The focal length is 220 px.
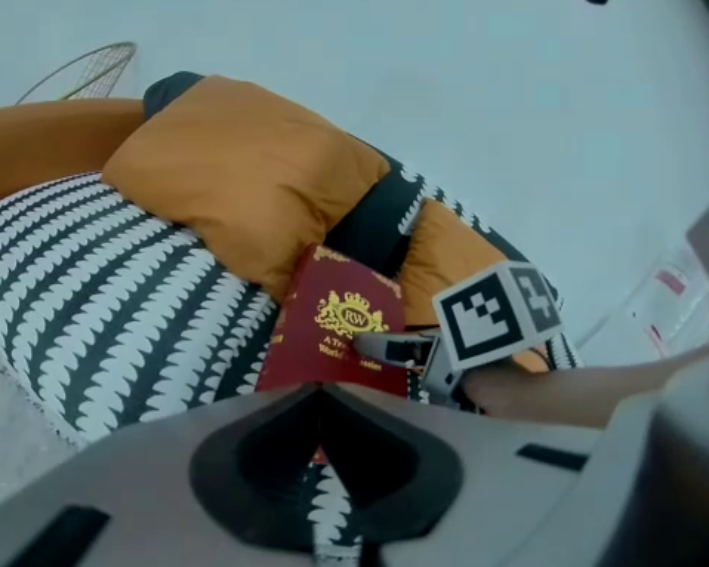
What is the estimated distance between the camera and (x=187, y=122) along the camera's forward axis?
28.6 cm

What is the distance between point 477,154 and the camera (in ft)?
1.734

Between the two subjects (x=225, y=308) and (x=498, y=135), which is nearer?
(x=225, y=308)

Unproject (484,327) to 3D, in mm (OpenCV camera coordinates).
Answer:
(99, 33, 160)

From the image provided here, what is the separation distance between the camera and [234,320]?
260mm

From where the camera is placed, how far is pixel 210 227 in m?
0.279

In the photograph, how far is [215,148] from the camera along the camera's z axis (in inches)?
11.10

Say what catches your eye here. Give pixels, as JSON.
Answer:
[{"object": "patterned seat", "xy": [99, 293]}]

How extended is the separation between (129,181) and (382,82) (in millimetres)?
609

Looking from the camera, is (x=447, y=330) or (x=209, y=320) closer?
(x=447, y=330)

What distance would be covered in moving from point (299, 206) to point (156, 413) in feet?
1.051

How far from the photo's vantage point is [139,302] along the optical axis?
19.7cm

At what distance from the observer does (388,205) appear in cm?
53.1

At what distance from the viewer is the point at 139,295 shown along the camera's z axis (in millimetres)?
201

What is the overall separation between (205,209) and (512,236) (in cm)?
80.9

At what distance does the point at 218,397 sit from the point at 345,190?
371mm

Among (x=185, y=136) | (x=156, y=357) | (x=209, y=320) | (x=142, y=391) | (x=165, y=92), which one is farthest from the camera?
(x=165, y=92)

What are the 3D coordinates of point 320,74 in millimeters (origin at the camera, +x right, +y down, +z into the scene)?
(-68, -530, 435)
